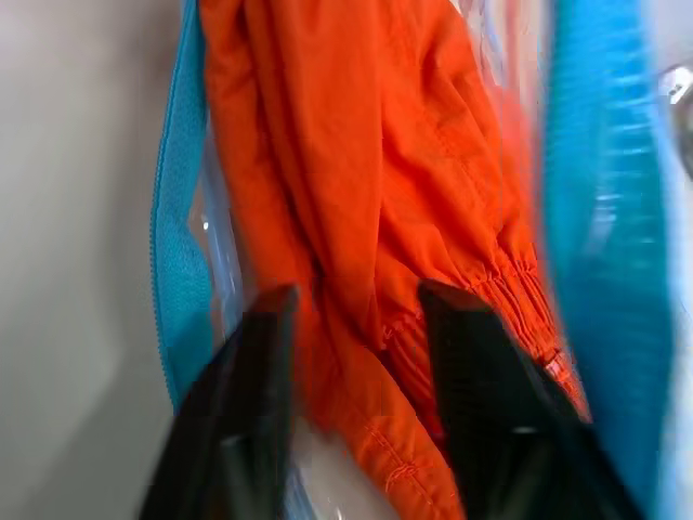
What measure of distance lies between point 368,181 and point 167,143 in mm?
50

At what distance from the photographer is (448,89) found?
0.528 feet

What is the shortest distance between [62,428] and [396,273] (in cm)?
8.9

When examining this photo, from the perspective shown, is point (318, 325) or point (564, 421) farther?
point (318, 325)

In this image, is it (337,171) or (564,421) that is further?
(337,171)

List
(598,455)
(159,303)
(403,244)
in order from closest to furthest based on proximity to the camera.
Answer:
1. (598,455)
2. (159,303)
3. (403,244)

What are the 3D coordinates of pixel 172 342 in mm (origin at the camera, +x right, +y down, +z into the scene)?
(-35, 18, 90)

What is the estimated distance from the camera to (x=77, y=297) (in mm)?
104

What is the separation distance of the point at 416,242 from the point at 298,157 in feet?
0.148

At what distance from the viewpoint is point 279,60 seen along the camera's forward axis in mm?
105

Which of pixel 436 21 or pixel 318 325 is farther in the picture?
pixel 436 21

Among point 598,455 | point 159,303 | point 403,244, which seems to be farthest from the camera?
point 403,244

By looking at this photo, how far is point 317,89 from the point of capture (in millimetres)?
105

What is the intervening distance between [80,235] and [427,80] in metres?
0.127

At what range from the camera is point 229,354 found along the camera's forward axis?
70mm

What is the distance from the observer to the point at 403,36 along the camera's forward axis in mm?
153

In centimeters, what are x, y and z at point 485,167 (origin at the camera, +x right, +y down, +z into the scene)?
(5.5, -3.4, 16.0)

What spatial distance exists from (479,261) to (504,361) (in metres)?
0.079

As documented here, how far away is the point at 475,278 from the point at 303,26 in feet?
0.300

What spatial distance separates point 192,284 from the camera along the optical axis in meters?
0.099

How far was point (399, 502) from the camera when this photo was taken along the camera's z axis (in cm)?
10.9

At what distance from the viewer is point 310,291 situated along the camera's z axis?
112 mm

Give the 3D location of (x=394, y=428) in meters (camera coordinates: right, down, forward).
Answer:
(0.014, 0.043, 0.108)
